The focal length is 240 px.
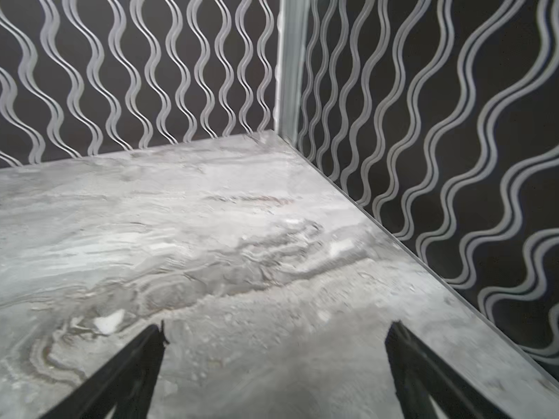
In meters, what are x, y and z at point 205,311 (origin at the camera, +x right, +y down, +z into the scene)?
(-0.064, 0.082, 0.203)

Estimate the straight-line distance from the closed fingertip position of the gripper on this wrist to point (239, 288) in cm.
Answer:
13.2

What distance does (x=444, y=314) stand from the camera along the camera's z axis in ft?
0.708

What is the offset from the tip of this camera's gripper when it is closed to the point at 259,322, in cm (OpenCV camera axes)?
(-1.5, 4.1, 10.4)

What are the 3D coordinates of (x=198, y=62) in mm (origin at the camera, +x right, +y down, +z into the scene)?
(-147, -250, 417)

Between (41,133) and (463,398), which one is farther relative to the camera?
(41,133)

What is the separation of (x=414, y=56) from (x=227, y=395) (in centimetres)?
35.3

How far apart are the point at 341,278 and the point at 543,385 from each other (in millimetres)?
155

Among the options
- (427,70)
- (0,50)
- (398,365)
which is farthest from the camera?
(0,50)

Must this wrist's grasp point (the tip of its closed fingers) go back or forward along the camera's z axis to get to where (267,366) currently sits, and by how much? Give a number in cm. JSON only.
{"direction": "forward", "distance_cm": 8.1}

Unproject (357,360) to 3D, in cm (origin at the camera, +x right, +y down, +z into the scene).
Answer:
(5.9, 10.8, 18.3)

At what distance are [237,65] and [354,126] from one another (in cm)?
25.4

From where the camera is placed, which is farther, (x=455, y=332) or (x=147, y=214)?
(x=147, y=214)

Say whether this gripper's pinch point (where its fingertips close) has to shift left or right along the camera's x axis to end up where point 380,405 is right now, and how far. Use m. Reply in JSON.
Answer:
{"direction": "right", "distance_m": 0.071}

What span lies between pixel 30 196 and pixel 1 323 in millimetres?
186

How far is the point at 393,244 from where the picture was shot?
10.94 inches

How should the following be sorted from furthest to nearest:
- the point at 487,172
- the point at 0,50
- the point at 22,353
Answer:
1. the point at 0,50
2. the point at 487,172
3. the point at 22,353

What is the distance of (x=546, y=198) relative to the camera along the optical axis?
19.7 cm

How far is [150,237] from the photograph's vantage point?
26.2 cm

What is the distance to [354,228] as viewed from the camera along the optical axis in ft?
0.963

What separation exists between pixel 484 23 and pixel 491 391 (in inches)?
10.88

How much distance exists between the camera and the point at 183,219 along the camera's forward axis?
28.6 cm

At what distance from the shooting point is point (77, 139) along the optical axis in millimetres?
395

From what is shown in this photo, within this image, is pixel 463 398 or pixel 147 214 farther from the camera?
pixel 147 214

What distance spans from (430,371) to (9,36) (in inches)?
21.37

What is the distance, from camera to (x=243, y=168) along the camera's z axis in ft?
1.267

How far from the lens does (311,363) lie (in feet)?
0.589
